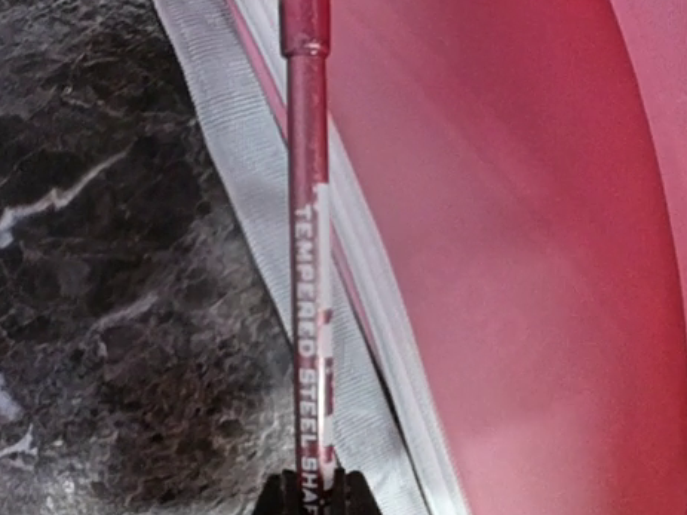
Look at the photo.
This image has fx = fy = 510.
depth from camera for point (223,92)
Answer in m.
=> 0.119 m
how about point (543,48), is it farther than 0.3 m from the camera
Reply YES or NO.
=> NO
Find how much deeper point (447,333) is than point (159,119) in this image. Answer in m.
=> 0.025 m
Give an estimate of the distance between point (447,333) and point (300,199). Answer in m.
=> 0.076 m
